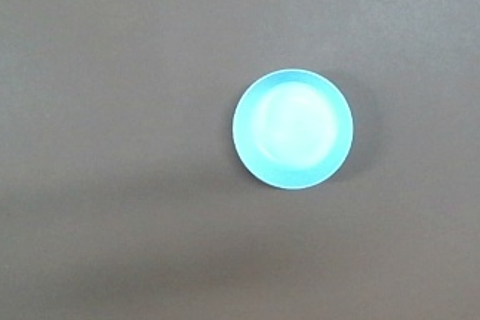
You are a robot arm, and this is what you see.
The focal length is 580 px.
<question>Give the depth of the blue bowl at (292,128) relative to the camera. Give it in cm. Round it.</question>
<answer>62 cm.</answer>
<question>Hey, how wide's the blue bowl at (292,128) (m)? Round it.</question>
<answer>0.12 m.</answer>
